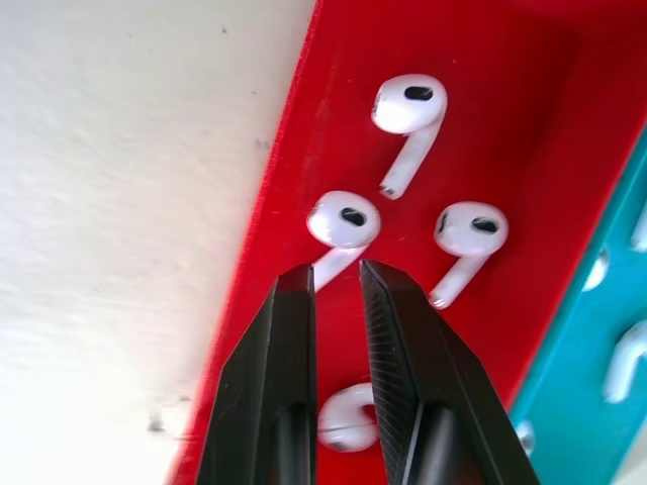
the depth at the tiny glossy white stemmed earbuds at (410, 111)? About 4.6 inches.
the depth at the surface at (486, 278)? About 5.5 inches.
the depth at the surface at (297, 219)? About 5.2 inches.
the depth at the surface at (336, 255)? About 5.0 inches.
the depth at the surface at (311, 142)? About 5.0 inches.
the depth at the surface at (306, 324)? About 2.7 inches.
